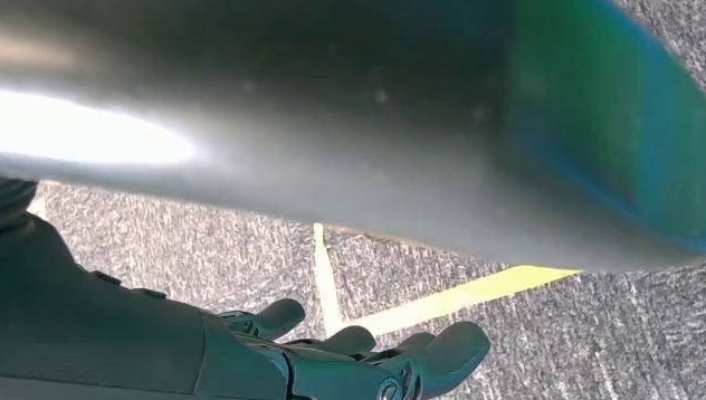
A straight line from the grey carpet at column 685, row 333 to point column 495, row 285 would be 10.4 cm long.
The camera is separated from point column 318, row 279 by 39.3 cm.
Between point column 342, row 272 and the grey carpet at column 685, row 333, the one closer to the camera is the grey carpet at column 685, row 333.
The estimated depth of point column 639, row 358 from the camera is 26.0 cm.
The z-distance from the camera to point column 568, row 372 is 27.9 cm.
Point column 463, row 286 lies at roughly 32.3 cm from the camera.
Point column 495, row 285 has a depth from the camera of 31.0 cm.
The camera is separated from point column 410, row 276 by 34.7 cm.
